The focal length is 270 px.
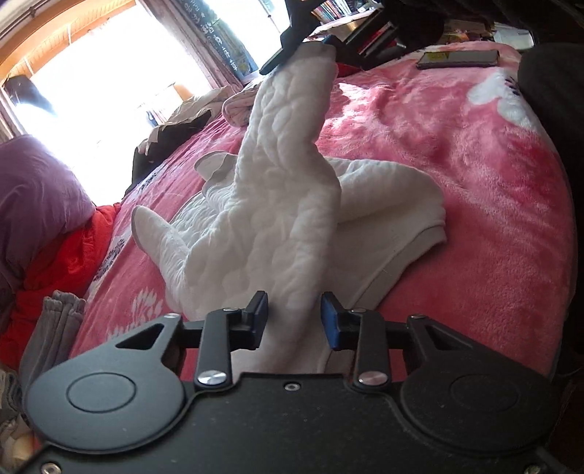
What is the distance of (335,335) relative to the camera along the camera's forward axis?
0.313 ft

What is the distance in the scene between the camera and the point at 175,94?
303.5 cm

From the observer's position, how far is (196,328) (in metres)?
0.090

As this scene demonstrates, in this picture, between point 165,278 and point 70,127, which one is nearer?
point 165,278

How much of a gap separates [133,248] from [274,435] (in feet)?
1.583

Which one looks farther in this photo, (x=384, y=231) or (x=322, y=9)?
(x=322, y=9)

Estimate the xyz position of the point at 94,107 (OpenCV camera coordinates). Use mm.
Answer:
(-2450, -1566, 2408)

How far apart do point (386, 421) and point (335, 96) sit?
0.509m

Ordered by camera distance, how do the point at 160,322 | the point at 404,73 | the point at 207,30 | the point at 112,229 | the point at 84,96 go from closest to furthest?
the point at 160,322
the point at 404,73
the point at 112,229
the point at 207,30
the point at 84,96

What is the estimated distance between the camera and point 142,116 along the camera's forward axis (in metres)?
2.836

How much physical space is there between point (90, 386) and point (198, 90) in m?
2.601

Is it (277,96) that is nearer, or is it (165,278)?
(277,96)

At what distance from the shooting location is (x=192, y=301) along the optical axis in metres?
0.174

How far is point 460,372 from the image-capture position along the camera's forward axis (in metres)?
0.055

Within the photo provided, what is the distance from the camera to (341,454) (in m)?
0.038

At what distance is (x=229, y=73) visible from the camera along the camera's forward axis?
2.037 m

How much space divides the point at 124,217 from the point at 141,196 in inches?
3.77

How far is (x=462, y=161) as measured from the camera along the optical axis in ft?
0.680

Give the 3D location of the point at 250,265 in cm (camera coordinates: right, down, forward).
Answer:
(-2.3, 1.7, 14.8)

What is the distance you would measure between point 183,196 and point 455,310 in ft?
1.464

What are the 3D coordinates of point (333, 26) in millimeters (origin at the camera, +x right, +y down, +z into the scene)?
(206, -1066, 1080)

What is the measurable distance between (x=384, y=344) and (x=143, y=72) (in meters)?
3.795

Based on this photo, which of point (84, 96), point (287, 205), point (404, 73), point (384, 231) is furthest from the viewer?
point (84, 96)
